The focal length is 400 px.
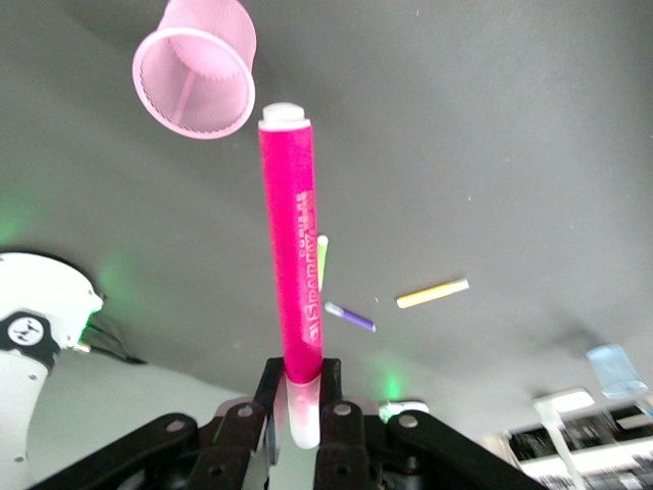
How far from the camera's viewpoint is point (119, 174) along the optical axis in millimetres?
472

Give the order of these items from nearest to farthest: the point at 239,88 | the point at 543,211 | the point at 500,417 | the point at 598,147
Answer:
1. the point at 239,88
2. the point at 598,147
3. the point at 543,211
4. the point at 500,417

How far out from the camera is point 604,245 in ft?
2.100

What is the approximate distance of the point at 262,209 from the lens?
0.531 meters

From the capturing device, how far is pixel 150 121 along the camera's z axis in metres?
0.422

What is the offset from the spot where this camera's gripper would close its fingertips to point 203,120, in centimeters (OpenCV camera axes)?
(-9.8, -17.3, 17.5)

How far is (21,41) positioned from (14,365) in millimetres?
387

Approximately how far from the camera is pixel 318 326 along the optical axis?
0.138m

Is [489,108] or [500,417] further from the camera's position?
[500,417]

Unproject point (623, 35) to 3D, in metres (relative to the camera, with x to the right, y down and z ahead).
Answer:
(0.286, -0.208, 0.383)

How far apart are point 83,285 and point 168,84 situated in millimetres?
425

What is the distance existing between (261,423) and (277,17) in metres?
0.352

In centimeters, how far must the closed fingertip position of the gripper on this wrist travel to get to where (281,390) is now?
2.2

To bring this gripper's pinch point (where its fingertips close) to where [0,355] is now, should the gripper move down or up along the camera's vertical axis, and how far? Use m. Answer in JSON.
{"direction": "down", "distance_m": 0.071}

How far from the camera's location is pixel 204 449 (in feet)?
0.316

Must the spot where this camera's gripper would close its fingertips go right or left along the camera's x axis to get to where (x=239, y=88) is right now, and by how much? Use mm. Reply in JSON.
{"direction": "left", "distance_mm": 71}

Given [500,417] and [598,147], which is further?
[500,417]

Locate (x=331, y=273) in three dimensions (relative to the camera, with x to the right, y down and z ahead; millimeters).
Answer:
(2, 39, 650)

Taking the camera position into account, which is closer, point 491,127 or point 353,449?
point 353,449

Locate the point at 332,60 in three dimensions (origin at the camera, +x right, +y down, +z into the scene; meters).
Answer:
(0.002, -0.184, 0.385)

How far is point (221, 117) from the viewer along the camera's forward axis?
34.1cm

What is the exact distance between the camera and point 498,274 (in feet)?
2.240

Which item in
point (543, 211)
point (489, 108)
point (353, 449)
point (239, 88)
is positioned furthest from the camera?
point (543, 211)

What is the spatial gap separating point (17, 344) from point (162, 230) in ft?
0.762

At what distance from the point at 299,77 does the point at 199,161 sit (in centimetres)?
15.8

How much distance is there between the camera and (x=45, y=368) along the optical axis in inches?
21.39

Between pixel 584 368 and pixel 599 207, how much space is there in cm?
67.6
